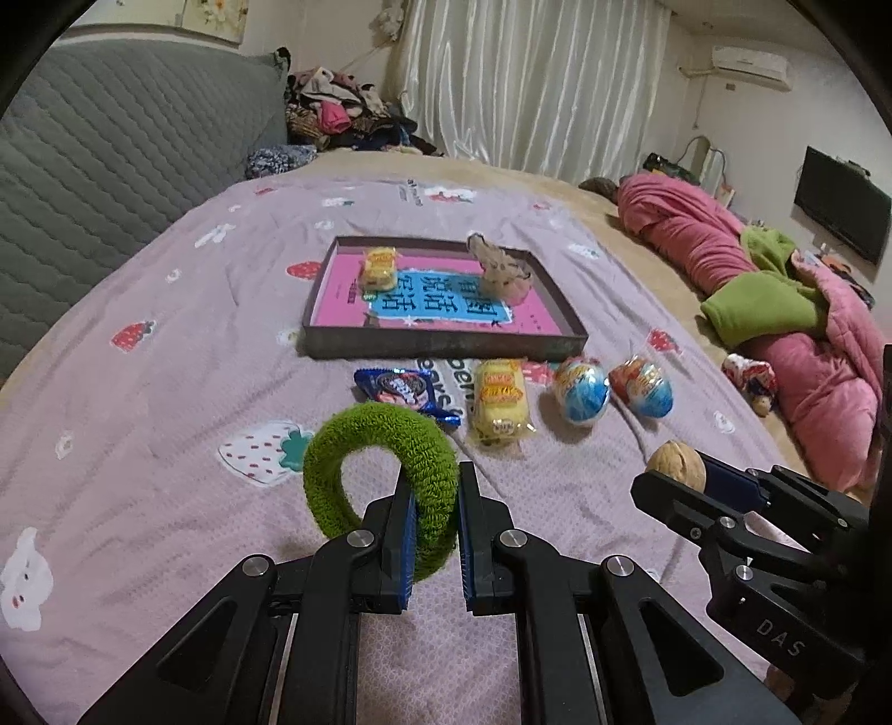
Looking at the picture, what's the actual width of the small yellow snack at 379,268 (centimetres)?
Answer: About 4.7 centimetres
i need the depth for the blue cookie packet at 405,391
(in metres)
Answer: About 0.274 metres
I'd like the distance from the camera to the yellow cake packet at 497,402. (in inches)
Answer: About 10.5 inches
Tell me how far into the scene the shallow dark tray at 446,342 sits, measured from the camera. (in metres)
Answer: About 0.338 metres
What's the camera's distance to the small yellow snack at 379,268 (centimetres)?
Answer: About 41.3 centimetres
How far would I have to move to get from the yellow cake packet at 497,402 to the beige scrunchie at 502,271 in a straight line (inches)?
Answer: About 8.5 inches
